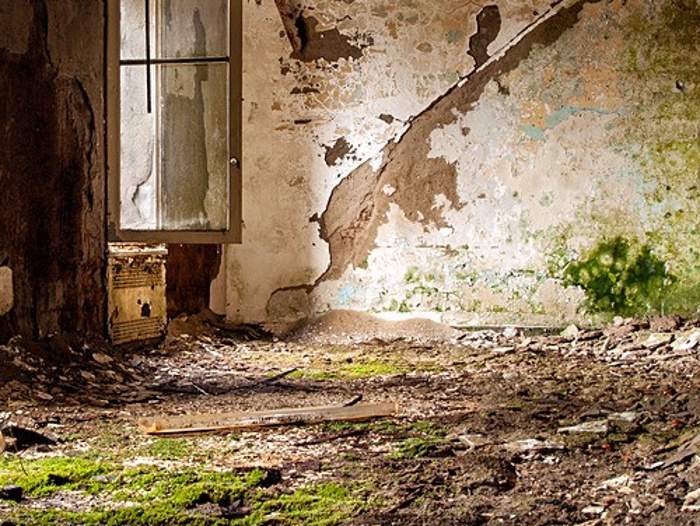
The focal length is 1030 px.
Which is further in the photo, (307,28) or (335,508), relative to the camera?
(307,28)

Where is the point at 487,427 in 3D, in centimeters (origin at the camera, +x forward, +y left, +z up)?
(449, -57, -68)

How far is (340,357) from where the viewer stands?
6.79 meters

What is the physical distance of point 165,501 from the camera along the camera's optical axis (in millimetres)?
3321

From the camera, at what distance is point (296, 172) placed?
27.3 ft

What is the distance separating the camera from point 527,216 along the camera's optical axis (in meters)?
7.94

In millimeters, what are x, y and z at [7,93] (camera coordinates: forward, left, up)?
(5145, 1773, 876)

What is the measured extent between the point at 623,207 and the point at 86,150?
4050mm

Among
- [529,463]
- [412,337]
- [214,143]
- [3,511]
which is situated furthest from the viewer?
[412,337]

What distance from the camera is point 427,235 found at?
8069mm

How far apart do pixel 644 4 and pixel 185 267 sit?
3948 mm

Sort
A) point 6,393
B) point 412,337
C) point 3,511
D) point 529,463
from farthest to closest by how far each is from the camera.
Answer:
point 412,337, point 6,393, point 529,463, point 3,511

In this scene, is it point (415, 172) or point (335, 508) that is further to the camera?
point (415, 172)

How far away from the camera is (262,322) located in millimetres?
8317

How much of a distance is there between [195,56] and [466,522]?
3.81 metres

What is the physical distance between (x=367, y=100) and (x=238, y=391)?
340 centimetres

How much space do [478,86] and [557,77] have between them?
0.59 m

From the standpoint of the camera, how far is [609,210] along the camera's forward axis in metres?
7.85

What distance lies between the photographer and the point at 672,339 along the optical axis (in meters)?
7.00

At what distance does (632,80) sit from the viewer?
7.74m

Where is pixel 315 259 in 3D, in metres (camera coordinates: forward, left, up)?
(8.32, 0.28, 0.03)

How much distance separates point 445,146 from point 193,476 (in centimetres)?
483

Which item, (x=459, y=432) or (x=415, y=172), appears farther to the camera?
(x=415, y=172)
